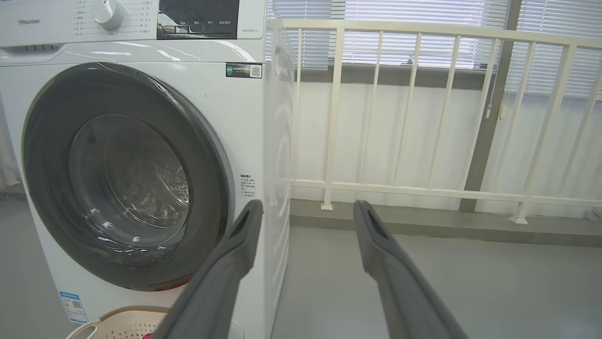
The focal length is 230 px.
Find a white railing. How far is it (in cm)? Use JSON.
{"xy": [341, 26], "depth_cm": 106.0}
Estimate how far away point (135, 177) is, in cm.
54.3
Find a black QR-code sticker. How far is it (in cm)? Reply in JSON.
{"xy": [256, 67], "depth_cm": 41.6}
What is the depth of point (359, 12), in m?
1.237
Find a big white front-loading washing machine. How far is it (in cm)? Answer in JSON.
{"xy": [147, 83], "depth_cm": 39.4}
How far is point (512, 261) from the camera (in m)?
1.089
